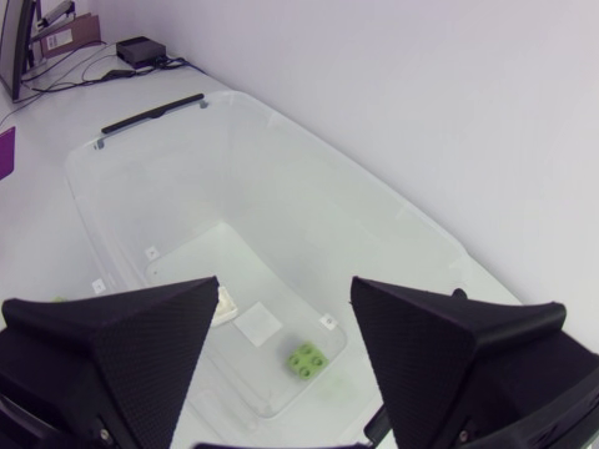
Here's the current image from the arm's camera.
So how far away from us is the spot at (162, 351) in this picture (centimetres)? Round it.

7cm.

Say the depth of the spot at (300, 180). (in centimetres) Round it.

26cm.

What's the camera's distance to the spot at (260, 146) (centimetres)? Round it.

27cm.

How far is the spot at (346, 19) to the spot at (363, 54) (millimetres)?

72mm.

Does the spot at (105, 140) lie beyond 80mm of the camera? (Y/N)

Y.

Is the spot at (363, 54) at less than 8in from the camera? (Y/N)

N.

